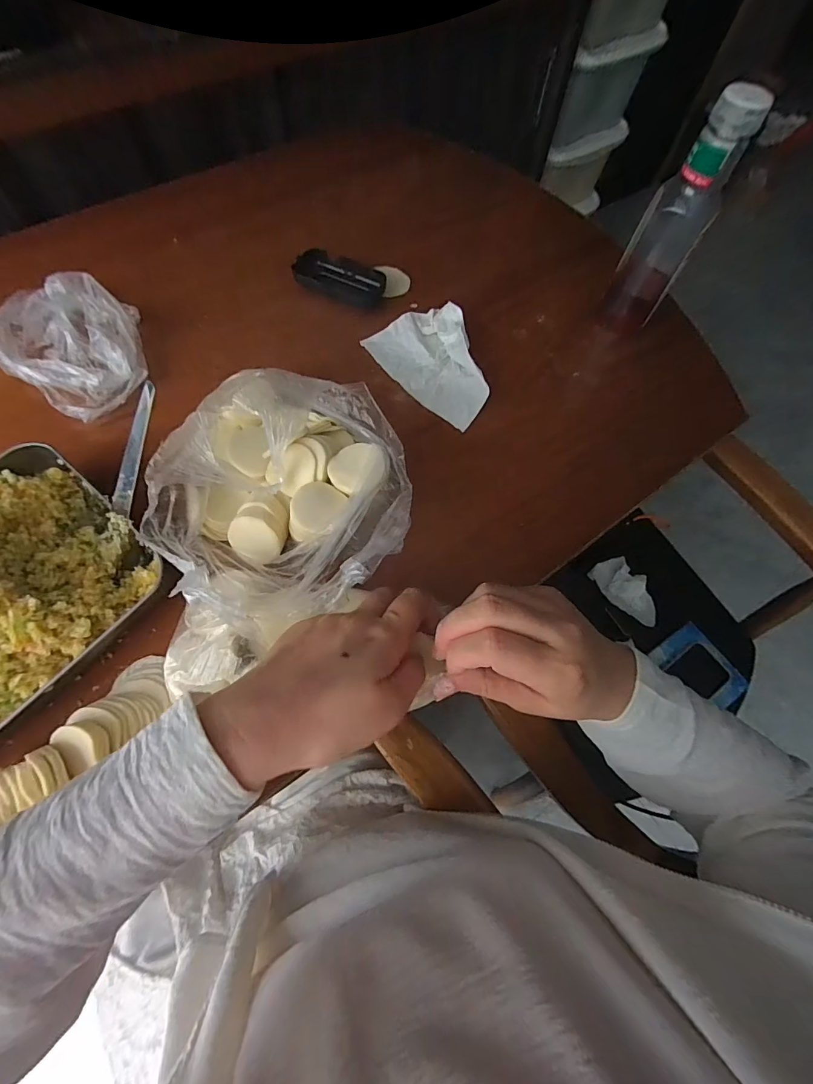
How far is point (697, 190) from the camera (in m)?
0.404
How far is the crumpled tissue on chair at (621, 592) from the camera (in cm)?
72.5
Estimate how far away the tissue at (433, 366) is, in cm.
45.9
